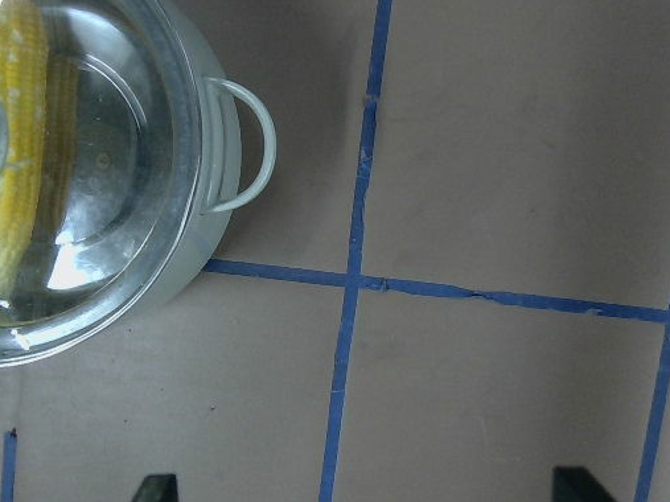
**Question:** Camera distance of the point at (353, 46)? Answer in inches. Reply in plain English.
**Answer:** The camera is separated from the point at (353, 46) by 17.3 in.

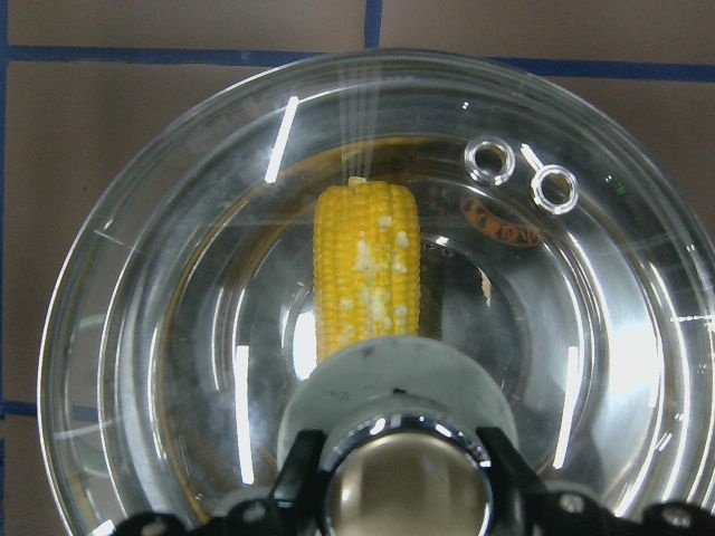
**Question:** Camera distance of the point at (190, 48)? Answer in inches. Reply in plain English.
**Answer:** The camera is separated from the point at (190, 48) by 12.9 in.

